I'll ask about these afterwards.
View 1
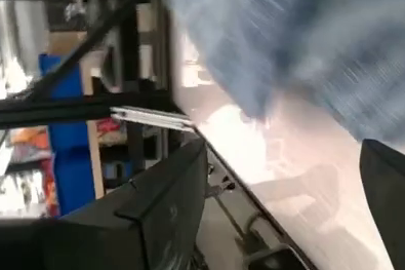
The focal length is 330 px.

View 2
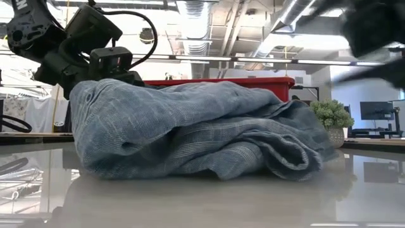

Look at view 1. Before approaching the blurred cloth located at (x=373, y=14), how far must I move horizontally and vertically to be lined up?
right by 0.051 m; up by 0.036 m
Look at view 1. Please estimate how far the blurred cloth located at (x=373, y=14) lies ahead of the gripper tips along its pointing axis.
0.080 m
